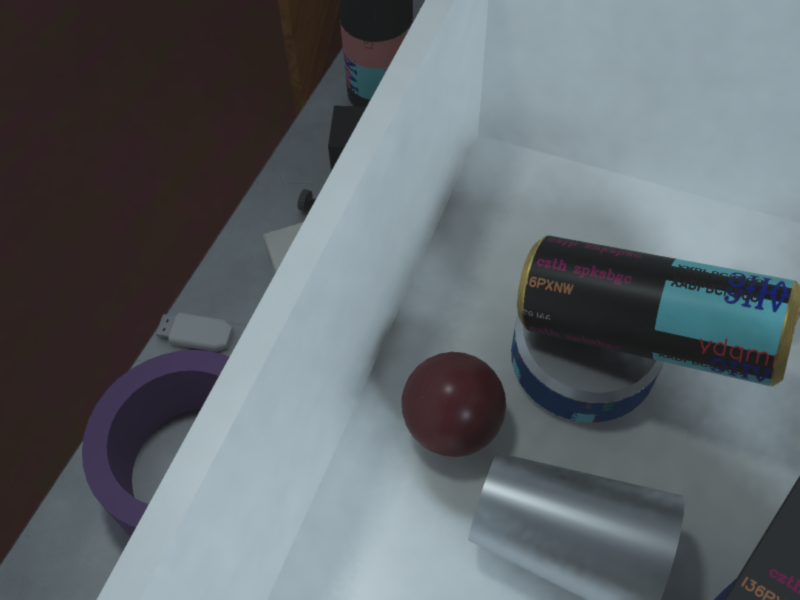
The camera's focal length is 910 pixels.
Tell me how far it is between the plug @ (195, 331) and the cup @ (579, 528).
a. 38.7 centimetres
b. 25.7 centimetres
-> b.
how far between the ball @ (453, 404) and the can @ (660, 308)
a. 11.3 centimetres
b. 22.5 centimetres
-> a.
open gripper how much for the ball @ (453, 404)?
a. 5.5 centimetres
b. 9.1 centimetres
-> a.
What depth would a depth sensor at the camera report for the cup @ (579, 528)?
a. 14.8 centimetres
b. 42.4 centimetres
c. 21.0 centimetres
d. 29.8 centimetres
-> b.
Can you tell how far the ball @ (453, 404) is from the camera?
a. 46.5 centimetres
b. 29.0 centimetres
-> a.
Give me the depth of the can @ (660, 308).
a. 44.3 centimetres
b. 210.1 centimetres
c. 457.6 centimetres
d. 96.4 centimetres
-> a.
